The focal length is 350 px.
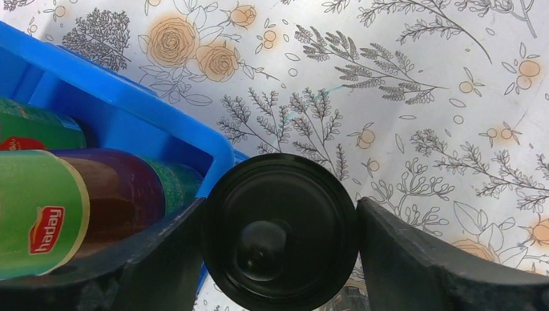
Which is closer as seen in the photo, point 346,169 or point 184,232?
point 184,232

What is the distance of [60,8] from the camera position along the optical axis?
0.914ft

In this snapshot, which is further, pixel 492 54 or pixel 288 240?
pixel 492 54

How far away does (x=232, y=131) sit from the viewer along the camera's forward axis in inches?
9.81

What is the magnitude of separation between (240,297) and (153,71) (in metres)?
0.194

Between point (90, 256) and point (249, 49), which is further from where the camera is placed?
point (249, 49)

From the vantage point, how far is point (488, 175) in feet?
0.729

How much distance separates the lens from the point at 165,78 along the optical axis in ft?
0.855

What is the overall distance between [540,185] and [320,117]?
0.488 feet

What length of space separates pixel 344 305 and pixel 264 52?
175mm

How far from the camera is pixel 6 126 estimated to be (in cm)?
18.0

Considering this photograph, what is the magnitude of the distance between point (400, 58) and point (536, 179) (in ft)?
0.387

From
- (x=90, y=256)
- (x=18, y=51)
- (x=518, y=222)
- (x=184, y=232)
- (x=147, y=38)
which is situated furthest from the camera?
(x=147, y=38)

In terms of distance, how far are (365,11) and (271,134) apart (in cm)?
10.9

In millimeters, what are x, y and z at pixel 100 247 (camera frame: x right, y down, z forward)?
(-63, 33, 126)

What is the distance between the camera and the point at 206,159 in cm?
23.9

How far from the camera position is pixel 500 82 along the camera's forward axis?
0.743ft

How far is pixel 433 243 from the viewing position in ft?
0.297

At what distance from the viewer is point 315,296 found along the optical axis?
0.408 feet

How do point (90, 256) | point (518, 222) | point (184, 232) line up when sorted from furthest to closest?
point (518, 222) → point (184, 232) → point (90, 256)

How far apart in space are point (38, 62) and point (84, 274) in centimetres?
15.7

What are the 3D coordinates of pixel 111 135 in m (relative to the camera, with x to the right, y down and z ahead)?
(-0.120, -0.014, 0.258)

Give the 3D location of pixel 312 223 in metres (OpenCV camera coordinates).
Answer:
(0.013, 0.024, 0.122)
